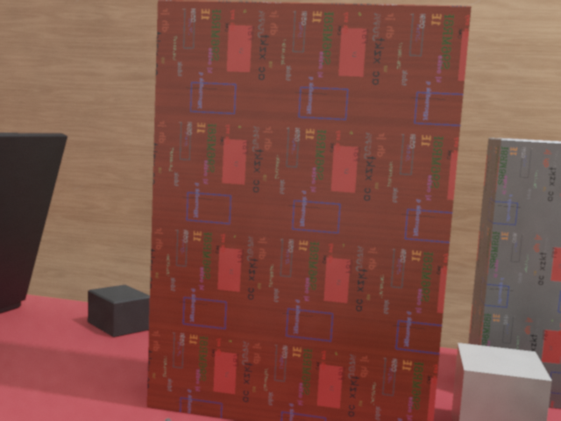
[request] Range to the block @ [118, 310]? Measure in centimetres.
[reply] 59.7 cm
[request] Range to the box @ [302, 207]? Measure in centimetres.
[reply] 41.8 cm
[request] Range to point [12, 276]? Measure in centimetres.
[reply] 64.2 cm
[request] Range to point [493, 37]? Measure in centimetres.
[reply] 79.3 cm
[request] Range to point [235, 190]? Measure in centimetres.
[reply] 42.5 cm
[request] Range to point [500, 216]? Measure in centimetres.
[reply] 48.2 cm
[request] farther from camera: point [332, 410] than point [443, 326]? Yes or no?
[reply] No
